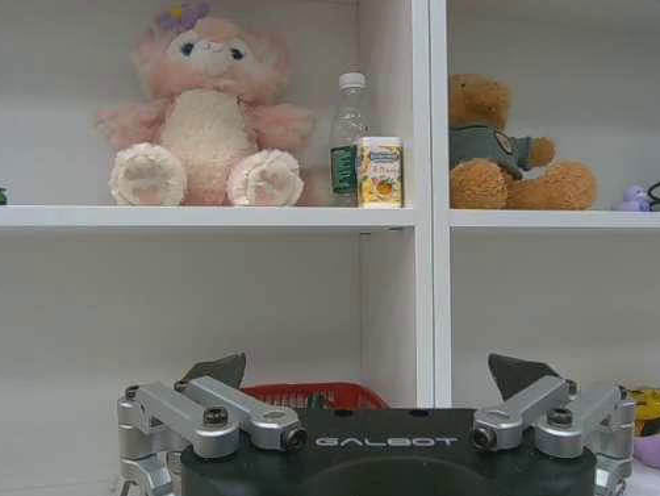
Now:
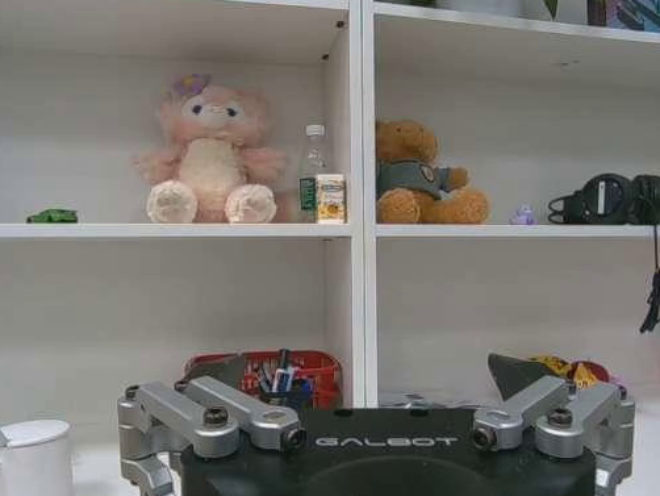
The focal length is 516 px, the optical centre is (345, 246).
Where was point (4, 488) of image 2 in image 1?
out of view
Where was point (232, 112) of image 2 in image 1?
[237, 54]
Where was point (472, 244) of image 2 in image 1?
[550, 240]
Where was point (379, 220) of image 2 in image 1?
[451, 203]
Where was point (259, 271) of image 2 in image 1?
[274, 276]
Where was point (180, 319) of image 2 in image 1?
[167, 341]
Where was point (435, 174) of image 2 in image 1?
[514, 145]
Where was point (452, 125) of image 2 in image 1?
[524, 85]
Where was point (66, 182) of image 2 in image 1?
[9, 154]
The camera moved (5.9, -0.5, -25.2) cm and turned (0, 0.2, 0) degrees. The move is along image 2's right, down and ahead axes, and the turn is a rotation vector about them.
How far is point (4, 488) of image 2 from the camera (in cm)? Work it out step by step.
Same point in image 1: out of view, so can't triangulate
Estimated depth ≈ 55.4 cm
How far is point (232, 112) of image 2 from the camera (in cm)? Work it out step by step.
Same point in image 1: (237, 54)
Lens distortion: small
Corrected for the turn = (237, 54) rotated by (0, -0.2, 0) degrees = (235, 54)
Parallax in y = 54 - 112 = -58 px
Pixels from centre = 54 - 246 = -192 px
Depth = (focal length · move down - pixels from centre · move ahead) / parallax = (516 · (-0.5) - (-192) · (-25.2)) / (-58) = (-258 - 4838.4) / (-58) = -5096.4 / (-58) = 87.9 cm
